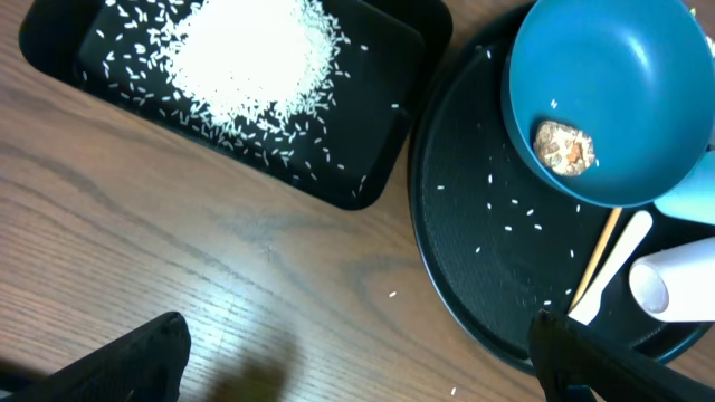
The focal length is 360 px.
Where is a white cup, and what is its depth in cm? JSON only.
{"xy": [671, 277], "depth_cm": 30.8}
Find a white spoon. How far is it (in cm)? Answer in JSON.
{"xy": [584, 312], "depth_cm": 34.1}
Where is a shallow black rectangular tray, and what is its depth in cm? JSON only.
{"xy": [403, 28], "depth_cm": 32.3}
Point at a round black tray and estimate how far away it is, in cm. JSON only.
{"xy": [503, 269], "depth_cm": 33.4}
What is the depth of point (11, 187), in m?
0.276
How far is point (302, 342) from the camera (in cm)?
30.9
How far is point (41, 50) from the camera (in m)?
0.254
